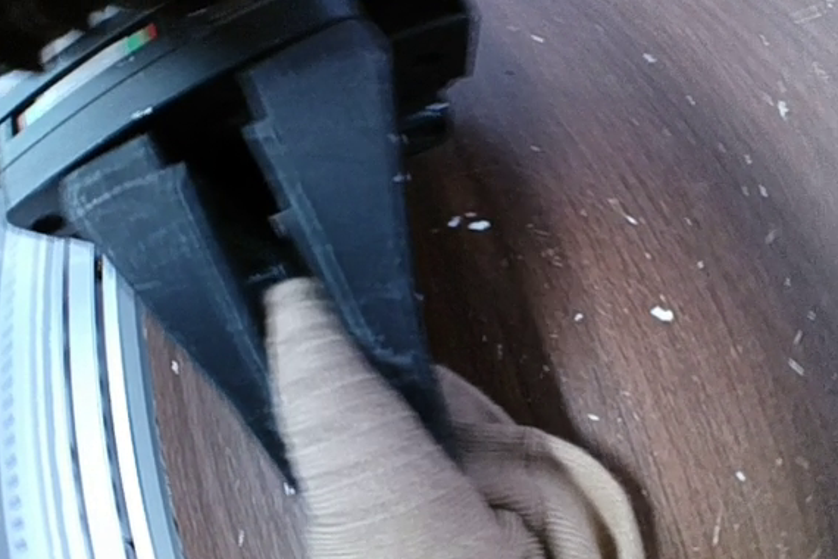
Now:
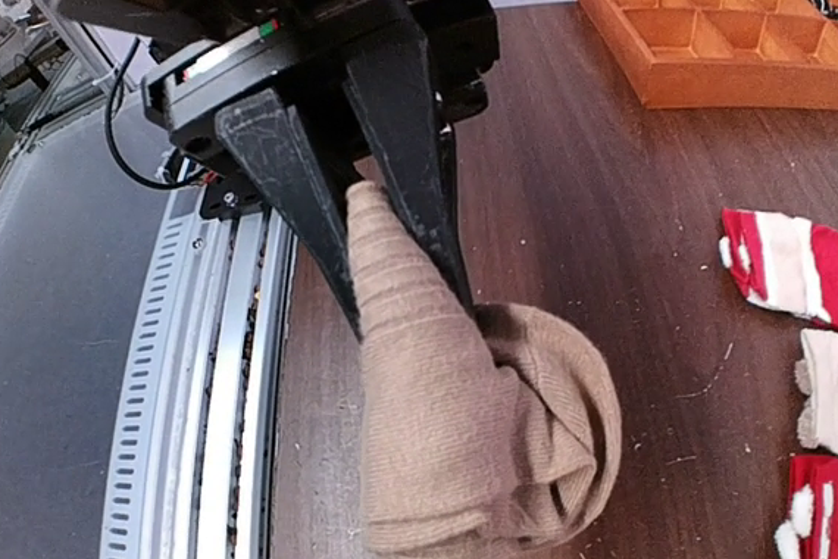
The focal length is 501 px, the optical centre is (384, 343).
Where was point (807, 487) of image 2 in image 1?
out of view
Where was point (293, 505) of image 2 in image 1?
[189, 472]
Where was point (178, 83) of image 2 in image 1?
moved
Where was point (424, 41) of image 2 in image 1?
moved
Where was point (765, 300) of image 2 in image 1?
out of view
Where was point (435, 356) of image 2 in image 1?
moved
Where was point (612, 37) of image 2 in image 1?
out of view
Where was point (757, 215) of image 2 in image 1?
out of view
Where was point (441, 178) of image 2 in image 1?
moved
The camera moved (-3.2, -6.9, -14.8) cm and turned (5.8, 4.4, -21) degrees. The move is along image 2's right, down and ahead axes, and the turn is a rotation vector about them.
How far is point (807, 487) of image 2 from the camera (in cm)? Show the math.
In image 1: out of view, so can't triangulate
Depth by eye ≈ 19.9 cm
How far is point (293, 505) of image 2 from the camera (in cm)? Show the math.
In image 1: (189, 472)
Lens distortion: too large to triangulate
Depth by eye ≈ 28.8 cm
